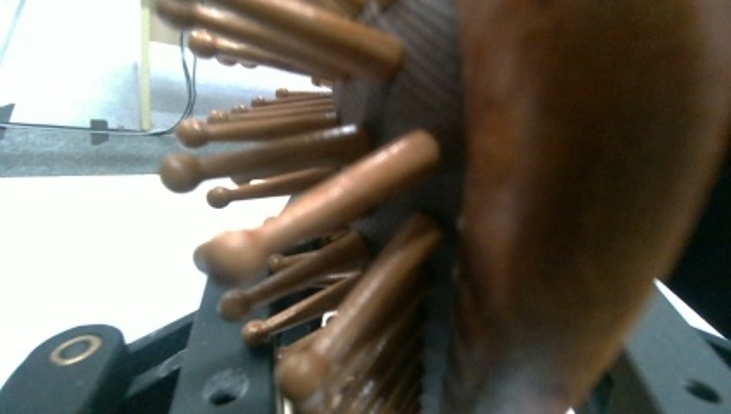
camera range gap pixel x=133, y=42 over pixel x=149, y=123 (m): 0.5
range to pixel x=140, y=81 (m): 1.3
range to pixel x=264, y=90 (m): 1.6
